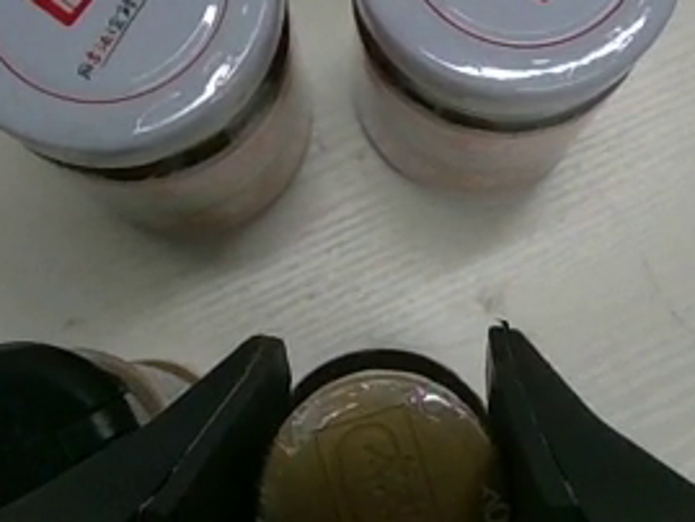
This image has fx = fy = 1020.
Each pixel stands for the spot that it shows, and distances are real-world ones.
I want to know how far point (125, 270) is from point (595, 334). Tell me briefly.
Point (125, 270) and point (595, 334) are 12.3 cm apart.
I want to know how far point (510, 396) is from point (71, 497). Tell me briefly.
Point (510, 396) and point (71, 497) are 5.0 cm apart.
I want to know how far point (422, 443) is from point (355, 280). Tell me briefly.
Point (422, 443) and point (355, 280) are 15.7 cm apart.
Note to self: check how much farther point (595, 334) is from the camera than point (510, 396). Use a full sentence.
Measured from the camera, point (595, 334) sits behind point (510, 396) by 14.7 cm.
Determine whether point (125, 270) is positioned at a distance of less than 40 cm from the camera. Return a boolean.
true
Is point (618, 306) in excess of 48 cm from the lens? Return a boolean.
false
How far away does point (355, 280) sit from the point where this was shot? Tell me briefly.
From the lens, point (355, 280) is about 26.6 cm away.
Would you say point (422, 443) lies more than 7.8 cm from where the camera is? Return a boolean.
true
